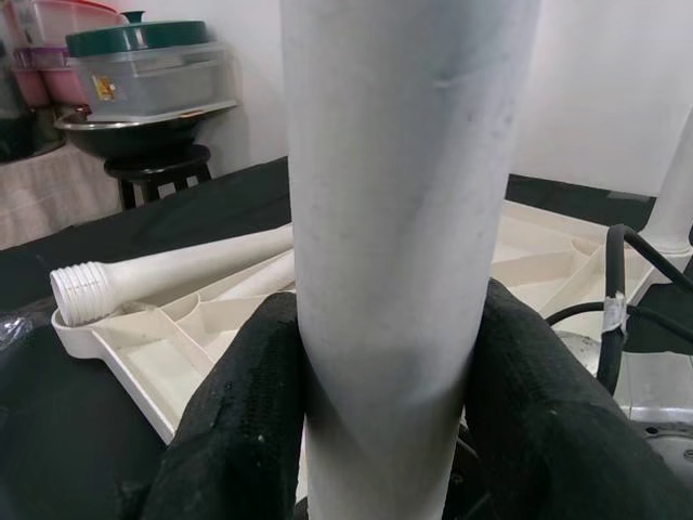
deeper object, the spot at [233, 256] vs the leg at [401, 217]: The spot at [233, 256]
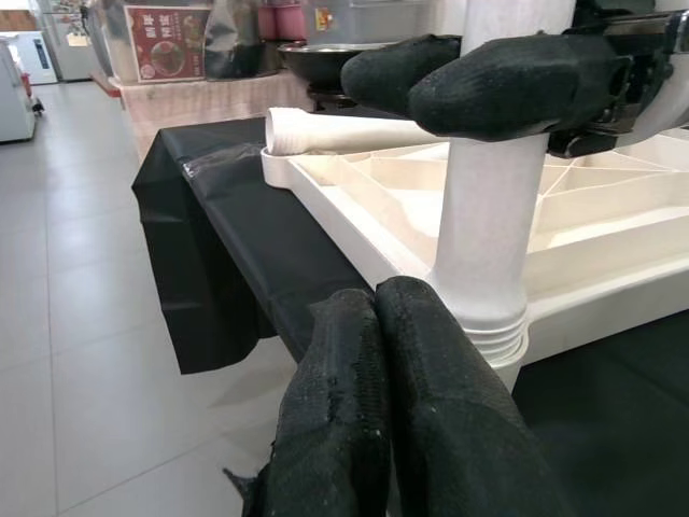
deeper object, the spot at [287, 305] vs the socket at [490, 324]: The spot at [287, 305]
